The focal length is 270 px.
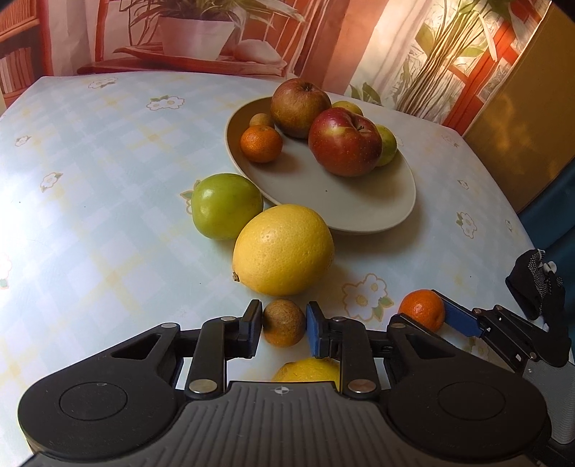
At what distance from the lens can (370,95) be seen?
535 mm

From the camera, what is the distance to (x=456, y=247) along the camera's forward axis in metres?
0.263

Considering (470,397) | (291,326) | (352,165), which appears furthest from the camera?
(352,165)

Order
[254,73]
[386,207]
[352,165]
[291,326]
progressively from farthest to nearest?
1. [254,73]
2. [386,207]
3. [352,165]
4. [291,326]

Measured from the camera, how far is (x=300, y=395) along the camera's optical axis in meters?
0.057

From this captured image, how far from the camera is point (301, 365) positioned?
0.384 feet

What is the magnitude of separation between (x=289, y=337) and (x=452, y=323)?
136 mm

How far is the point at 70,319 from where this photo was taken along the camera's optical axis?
12.8cm

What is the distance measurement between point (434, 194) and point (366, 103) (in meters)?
0.215

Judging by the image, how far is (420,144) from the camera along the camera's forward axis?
38.3cm

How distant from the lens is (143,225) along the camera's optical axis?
0.181 meters

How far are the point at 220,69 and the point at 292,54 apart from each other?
0.454 ft

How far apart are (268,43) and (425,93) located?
14.82 inches

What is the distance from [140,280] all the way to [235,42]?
1.453 ft

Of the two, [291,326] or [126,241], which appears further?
[126,241]

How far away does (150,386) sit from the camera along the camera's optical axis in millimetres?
54

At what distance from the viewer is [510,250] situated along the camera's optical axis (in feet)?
1.000

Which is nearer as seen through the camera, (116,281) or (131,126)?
(116,281)

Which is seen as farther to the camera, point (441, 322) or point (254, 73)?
point (254, 73)

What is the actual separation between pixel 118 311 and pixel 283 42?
0.493 meters

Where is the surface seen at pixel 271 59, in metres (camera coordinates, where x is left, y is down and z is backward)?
(0.027, -0.330, -0.435)

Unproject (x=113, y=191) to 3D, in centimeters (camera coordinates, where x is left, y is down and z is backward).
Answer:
(14.4, -3.6, -18.9)

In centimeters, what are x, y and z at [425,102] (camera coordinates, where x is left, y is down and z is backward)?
(-33.5, -31.9, -53.7)
